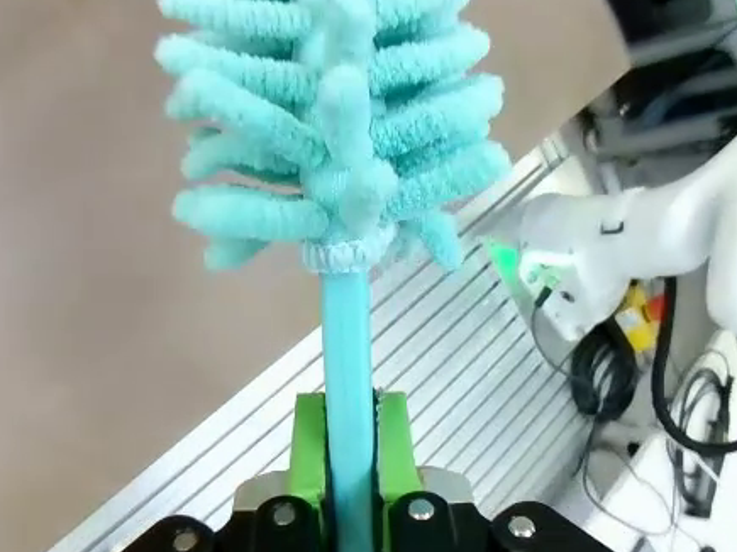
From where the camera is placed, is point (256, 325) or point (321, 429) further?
point (256, 325)

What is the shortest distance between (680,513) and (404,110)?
1.058 metres

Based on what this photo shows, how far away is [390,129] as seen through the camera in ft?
0.350

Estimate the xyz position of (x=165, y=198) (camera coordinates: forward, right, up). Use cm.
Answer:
(47.0, -16.1, 6.2)

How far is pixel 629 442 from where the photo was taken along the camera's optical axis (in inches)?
35.77

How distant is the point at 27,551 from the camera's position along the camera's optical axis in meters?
0.404

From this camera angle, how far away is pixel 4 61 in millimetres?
399

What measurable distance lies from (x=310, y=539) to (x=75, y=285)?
398 millimetres

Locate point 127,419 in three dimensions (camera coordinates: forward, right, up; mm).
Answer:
(453, -190, -113)

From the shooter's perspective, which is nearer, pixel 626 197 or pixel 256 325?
pixel 256 325

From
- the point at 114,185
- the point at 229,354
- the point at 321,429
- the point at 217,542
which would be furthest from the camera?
the point at 229,354

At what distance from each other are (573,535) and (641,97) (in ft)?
6.917

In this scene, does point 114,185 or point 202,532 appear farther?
point 114,185

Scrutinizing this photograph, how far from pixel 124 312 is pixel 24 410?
111mm

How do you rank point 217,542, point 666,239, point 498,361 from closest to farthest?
point 217,542 < point 666,239 < point 498,361

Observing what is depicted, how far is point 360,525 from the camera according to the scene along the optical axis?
12.5 cm

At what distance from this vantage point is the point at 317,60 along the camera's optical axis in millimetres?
99

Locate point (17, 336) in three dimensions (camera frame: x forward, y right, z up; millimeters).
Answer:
(410, -263, -44)

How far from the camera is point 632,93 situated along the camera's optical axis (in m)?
1.888

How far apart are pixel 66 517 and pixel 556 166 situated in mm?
785

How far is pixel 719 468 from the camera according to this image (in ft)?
3.155

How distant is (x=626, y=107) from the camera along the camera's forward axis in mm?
1896

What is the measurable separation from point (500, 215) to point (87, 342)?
0.578 meters
